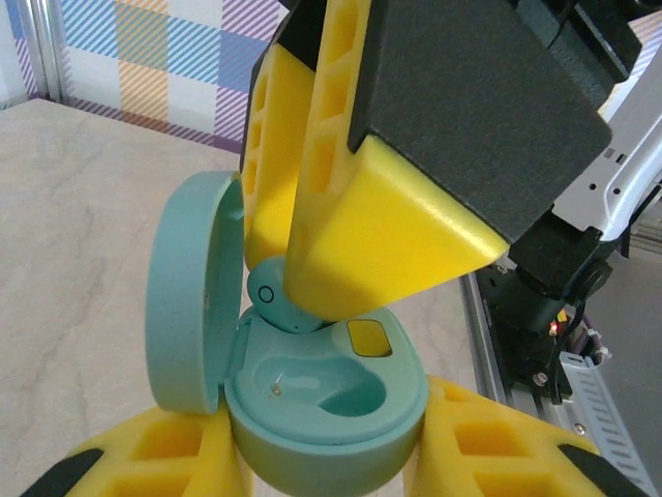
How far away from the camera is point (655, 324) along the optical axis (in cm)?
53.6

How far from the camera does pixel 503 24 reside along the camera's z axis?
0.063 m

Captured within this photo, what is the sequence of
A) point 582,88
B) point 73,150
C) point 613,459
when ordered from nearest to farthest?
point 582,88, point 613,459, point 73,150

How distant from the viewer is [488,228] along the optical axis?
0.225 ft

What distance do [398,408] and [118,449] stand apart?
0.143ft

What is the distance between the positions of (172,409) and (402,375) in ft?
0.132

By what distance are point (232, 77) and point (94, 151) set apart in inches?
9.91

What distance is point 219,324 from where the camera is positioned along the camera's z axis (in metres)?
0.081

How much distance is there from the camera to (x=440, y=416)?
0.222 ft

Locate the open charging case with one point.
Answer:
(331, 398)

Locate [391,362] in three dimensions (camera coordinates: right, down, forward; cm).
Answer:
(1.3, 2.2, 7.9)

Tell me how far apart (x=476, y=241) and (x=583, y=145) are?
29 mm

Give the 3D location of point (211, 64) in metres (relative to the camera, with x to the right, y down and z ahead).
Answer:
(-0.190, -0.309, 0.673)

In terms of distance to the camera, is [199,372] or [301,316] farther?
[301,316]

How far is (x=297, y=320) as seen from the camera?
0.090 m

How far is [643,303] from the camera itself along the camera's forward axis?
1.884 feet

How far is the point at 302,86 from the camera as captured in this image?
10.5cm

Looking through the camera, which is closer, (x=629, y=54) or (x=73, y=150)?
(x=629, y=54)
